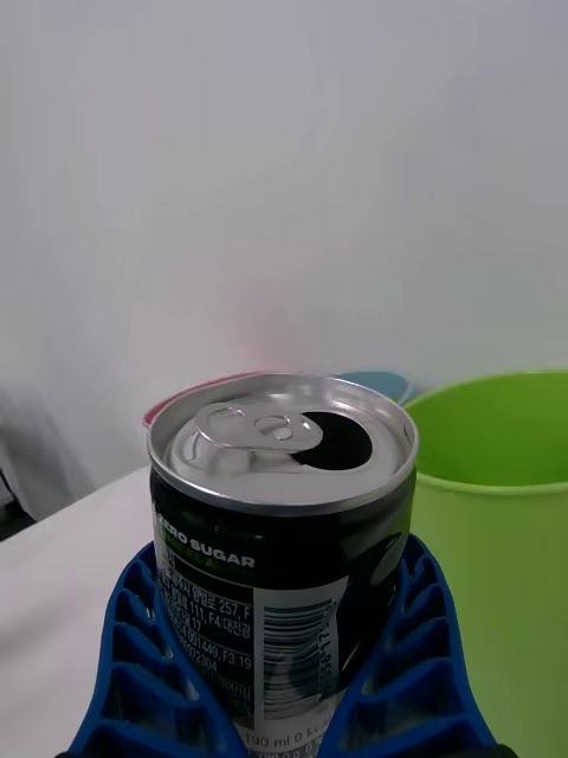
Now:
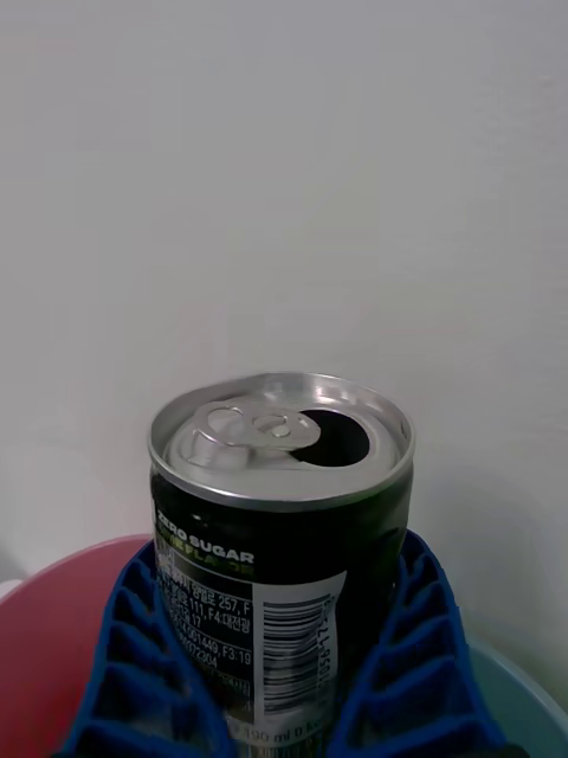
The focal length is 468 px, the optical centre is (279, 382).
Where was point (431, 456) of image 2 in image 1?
[373, 290]
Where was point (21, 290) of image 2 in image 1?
[191, 246]
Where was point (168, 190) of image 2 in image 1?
[268, 187]
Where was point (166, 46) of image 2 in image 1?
[269, 130]
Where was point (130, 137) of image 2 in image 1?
[253, 166]
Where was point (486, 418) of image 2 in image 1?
[389, 266]
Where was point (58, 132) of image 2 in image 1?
[220, 165]
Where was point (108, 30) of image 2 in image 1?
[246, 124]
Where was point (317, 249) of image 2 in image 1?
[326, 205]
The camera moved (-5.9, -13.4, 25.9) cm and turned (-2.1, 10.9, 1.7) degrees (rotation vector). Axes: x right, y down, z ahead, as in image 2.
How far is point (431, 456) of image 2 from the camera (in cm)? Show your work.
Same point in image 1: (373, 290)
Lens distortion: small
Without the rotation = (373, 290) rotated by (2.1, -10.9, -1.7) degrees = (280, 273)
Shift in y = 273 - 456 = -183 px
Pixels from centre = 273 - 382 = -109 px
Depth = (focal length * move down - pixels from centre * move ahead) / shift = (468 * (-13.4) - (-109) * 25.9) / (-183) = (-6271.2 - (-2823.1)) / (-183) = -3448.1 / (-183) = 18.8 cm
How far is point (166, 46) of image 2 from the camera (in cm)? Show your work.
Same point in image 1: (269, 130)
Lens distortion: too large to triangulate
Depth by eye ~ 18.1 cm
